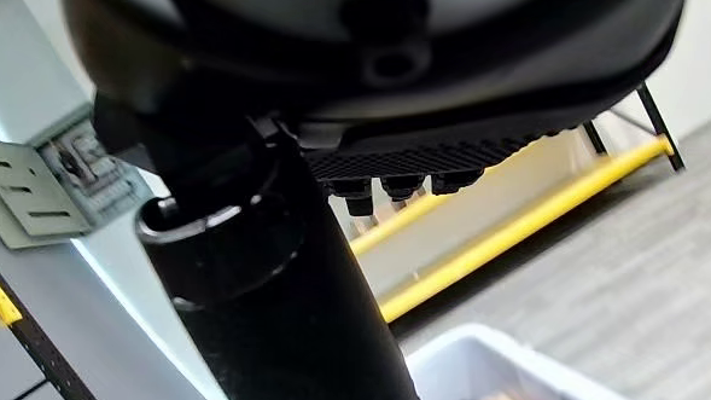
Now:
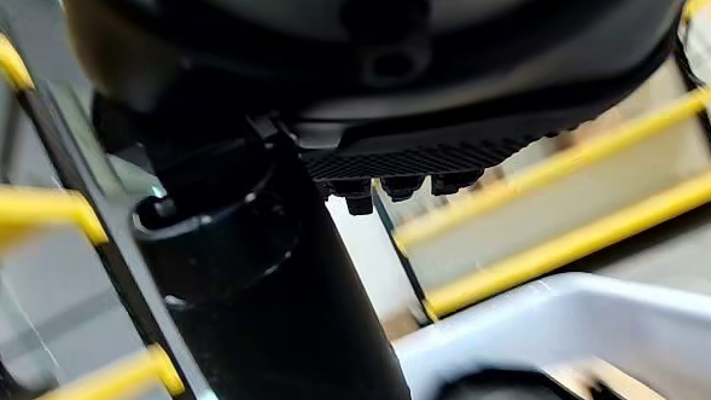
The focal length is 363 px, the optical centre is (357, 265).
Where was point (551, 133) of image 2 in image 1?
on the gripper
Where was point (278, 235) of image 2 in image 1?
on the gripper
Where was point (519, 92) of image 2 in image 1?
on the gripper
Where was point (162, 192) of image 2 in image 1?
on the gripper
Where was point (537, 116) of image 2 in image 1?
on the gripper
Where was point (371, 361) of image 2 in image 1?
on the gripper
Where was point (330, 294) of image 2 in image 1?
on the gripper
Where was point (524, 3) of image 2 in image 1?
on the gripper
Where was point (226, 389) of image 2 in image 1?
on the gripper
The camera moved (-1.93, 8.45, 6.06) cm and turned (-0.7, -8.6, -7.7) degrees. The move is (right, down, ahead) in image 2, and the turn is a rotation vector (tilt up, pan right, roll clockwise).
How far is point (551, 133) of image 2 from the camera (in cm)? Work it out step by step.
In image 1: it moves with the camera, so can't triangulate
Estimated depth ≈ 6.3 cm
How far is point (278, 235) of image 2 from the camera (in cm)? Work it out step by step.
In image 1: it moves with the camera, so can't triangulate
Estimated depth ≈ 5.4 cm
